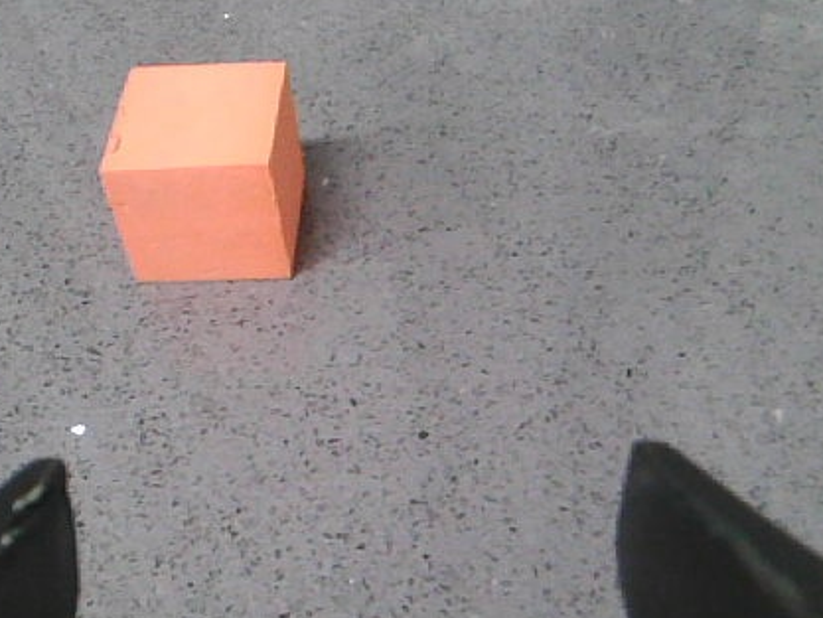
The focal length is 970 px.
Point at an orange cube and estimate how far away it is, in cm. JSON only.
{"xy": [202, 170], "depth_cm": 33.3}
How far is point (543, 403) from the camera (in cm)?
32.5
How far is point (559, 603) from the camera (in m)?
0.279
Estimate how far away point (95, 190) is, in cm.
42.0
